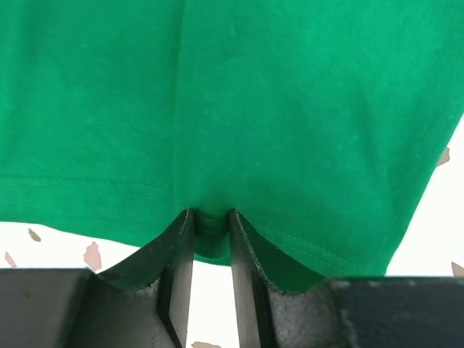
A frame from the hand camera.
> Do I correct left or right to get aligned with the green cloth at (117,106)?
Left
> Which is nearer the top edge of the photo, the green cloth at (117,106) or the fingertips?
The green cloth at (117,106)
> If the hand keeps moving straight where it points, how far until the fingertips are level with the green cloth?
30 millimeters
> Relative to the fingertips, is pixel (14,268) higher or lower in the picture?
Lower
